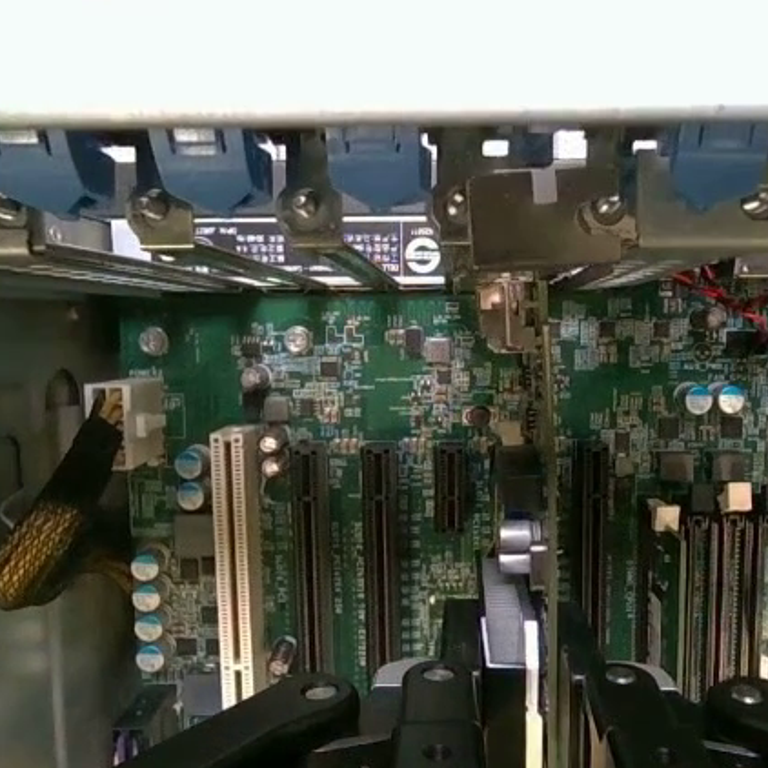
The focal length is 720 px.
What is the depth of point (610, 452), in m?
0.210
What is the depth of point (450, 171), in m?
0.094
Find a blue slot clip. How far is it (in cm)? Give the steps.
Pixel: (368, 157)
Opposite edges: (330, 171), (430, 171)
Apparent size = 430 − 330 = 100 px
True size ≈ 1.2 cm
Depth = focal length × true size ÷ apparent size = 720 × 1.2 ÷ 100 = 8.6 cm
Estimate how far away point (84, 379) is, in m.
0.202
